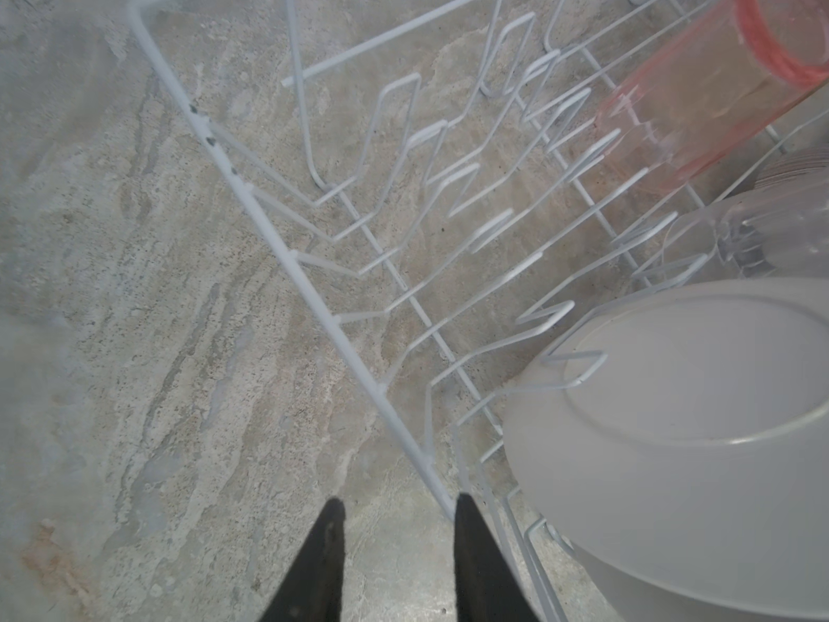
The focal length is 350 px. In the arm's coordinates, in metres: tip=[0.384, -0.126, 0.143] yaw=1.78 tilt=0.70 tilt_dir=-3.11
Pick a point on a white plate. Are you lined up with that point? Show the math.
White plate: at (733, 460)
Where the gripper would land, going straight down: (359, 452)
Offset right in the image ≈ 0.116 m
Offset up in the image ≈ 0.009 m, ignoring height (the point only appears below the landing spot because of the viewpoint)
Image right, in the arm's axes = (cos(yaw), sin(yaw)) = (cos(1.78), sin(1.78)) = (-0.208, 0.978)
Image up, in the arm's axes = (-sin(yaw), cos(yaw)) = (-0.978, -0.208)
Move = offset right · image right + offset up · image up = 0.116 · (-0.208, 0.978) + 0.009 · (-0.978, -0.208) = (-0.033, 0.112) m
Target = tip + move = (0.384, -0.126) + (-0.033, 0.112) = (0.351, -0.014) m
Length of the move = √((-0.033)² + 0.112²) = 0.117 m
Lined up (within 0.02 m)? 0.117 ≥ 0.02, so no
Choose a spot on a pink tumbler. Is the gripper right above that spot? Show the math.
Pink tumbler: at (764, 46)
Where the gripper would land, going straight down: (359, 452)
Offset right in the image ≈ 0.189 m
Offset up in the image ≈ 0.185 m
Image right, in the arm's axes = (cos(yaw), sin(yaw)) = (cos(1.78), sin(1.78)) = (-0.208, 0.978)
Image up, in the arm's axes = (-sin(yaw), cos(yaw)) = (-0.978, -0.208)
Move = offset right · image right + offset up · image up = 0.189 · (-0.208, 0.978) + 0.185 · (-0.978, -0.208) = (-0.220, 0.146) m
Target = tip + move = (0.384, -0.126) + (-0.220, 0.146) = (0.164, 0.020) m
Length of the move = √((-0.220)² + 0.146²) = 0.264 m
Lined up (within 0.02 m)? 0.264 ≥ 0.02, so no
